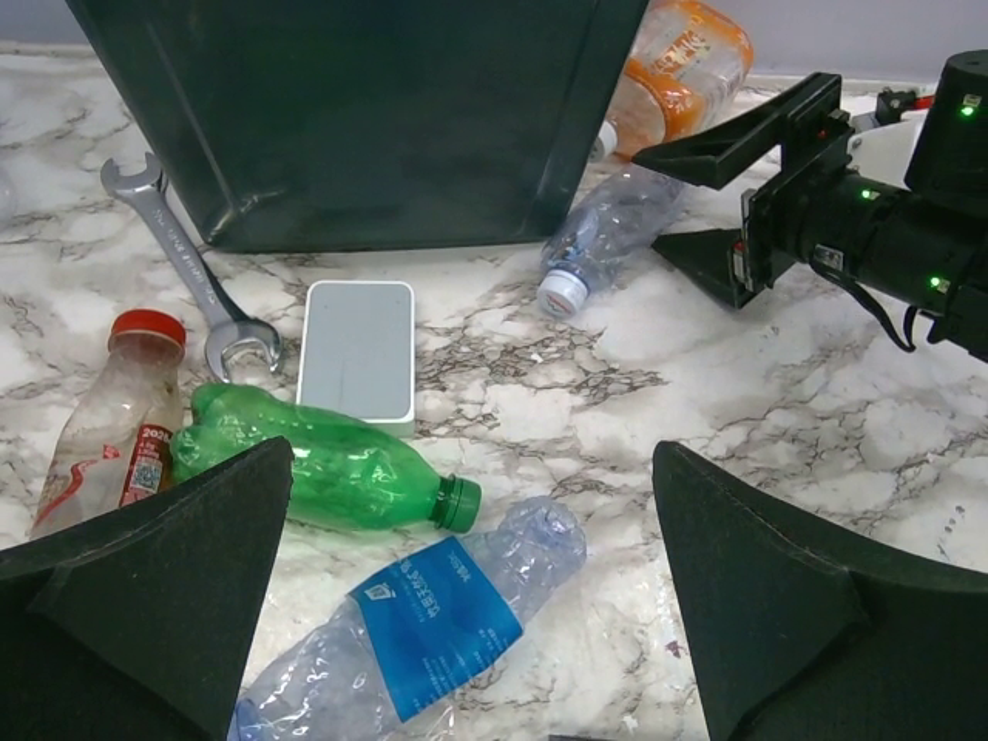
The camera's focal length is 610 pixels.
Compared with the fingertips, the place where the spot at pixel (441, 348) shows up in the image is higher.
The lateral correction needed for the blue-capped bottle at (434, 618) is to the left.
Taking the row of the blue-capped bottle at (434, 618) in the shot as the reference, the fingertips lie above it.
